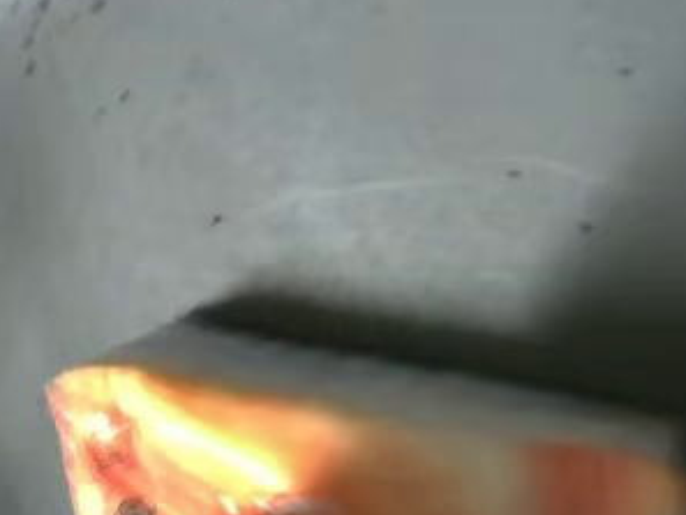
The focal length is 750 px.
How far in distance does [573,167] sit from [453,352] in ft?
0.094

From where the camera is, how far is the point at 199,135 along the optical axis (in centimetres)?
10.8

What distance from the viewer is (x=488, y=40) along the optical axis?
0.302ft

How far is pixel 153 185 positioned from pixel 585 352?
6.5 centimetres

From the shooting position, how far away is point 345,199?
0.334 feet

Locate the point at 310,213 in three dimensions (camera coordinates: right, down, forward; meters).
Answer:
(-0.004, -0.006, 0.104)

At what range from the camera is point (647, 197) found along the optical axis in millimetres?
87

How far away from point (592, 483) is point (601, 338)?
0.070 ft

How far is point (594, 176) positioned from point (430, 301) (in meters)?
0.026

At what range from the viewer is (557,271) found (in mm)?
92

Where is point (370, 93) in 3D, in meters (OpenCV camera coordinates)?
(0.004, -0.021, 0.098)

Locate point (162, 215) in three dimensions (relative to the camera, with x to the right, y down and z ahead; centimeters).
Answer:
(-2.6, -0.6, 11.3)

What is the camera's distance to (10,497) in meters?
0.132

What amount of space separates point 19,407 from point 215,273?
0.147ft

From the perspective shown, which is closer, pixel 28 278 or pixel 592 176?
pixel 592 176

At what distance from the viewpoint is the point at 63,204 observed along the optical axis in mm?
119

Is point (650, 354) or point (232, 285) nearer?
point (650, 354)

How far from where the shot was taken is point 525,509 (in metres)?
0.076

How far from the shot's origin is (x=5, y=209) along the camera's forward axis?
12.3 centimetres
